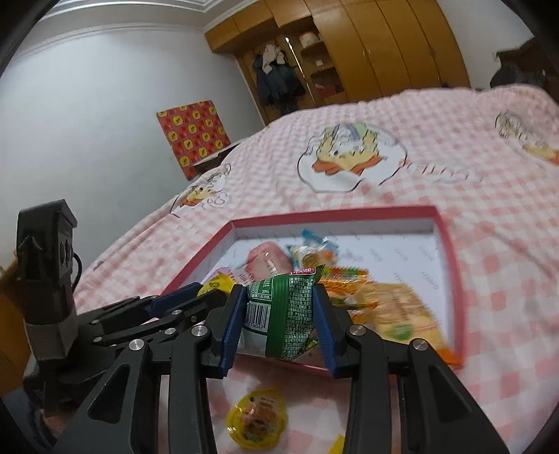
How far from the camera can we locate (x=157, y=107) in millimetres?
1576

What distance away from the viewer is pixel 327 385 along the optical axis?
0.117 m

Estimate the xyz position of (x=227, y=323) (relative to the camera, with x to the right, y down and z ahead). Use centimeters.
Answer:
(-2.2, 3.7, 8.3)

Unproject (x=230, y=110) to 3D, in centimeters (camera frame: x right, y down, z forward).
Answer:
(-66.7, -166.9, 251.2)

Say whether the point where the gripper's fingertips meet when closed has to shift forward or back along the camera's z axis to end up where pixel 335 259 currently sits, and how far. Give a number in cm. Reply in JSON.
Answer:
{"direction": "forward", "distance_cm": 8.7}

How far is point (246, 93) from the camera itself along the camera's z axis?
281.9cm

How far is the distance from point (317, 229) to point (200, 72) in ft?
9.428

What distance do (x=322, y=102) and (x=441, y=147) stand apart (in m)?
2.712

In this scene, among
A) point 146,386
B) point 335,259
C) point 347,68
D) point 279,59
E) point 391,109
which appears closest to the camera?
point 146,386

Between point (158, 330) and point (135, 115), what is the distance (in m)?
2.088

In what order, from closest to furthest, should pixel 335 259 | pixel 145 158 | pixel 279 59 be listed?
pixel 335 259 → pixel 145 158 → pixel 279 59

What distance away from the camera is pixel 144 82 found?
4.549 feet

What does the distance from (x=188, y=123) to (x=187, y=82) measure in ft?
1.882

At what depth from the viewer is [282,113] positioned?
288.1 centimetres

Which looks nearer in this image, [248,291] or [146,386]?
[146,386]

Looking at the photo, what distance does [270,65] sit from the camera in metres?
2.280

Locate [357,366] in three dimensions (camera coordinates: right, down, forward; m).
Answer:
(0.027, 0.046, 0.062)

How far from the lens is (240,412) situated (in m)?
0.101

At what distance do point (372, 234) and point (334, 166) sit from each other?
0.819 ft

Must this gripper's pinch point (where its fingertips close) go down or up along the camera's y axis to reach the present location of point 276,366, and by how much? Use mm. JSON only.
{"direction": "down", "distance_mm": 64}

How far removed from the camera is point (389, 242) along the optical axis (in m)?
0.209

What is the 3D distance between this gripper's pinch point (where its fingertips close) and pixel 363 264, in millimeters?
106

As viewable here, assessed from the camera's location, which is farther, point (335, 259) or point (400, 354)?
point (335, 259)

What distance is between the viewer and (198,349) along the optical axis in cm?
6.8

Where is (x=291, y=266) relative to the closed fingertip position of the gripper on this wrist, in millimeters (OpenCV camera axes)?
(8, -9, 54)

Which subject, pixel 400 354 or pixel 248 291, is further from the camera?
pixel 248 291

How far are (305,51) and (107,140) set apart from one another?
8.493 ft
